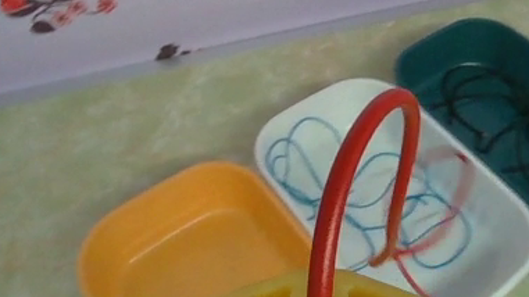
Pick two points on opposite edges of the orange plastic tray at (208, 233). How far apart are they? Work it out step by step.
Actual size ≈ 16.4 cm
Opposite edges: (80, 284), (280, 204)
Size in pixels = sqrt((280 - 80)^2 + (284 - 204)^2) = 215 px
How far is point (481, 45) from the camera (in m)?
0.631
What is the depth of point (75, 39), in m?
0.631
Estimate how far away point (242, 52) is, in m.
0.677
